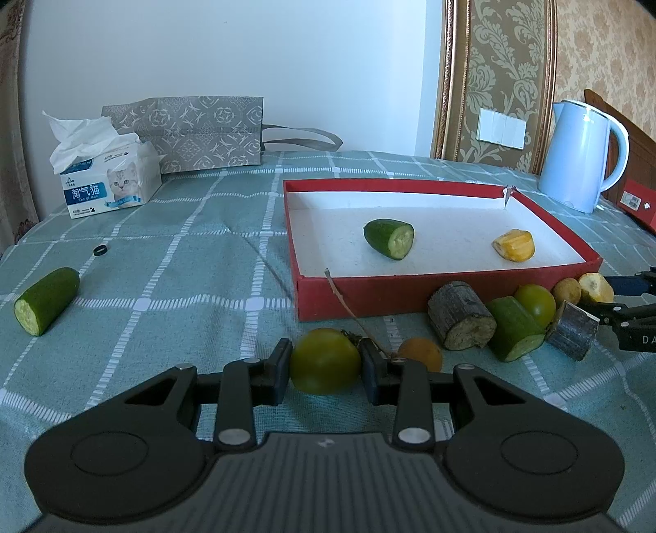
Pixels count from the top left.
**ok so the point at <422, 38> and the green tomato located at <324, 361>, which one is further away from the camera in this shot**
point at <422, 38>

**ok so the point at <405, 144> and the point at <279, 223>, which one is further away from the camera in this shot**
point at <405, 144>

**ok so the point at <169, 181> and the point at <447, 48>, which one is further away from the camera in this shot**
point at <447, 48>

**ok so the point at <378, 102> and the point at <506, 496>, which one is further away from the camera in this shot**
point at <378, 102>

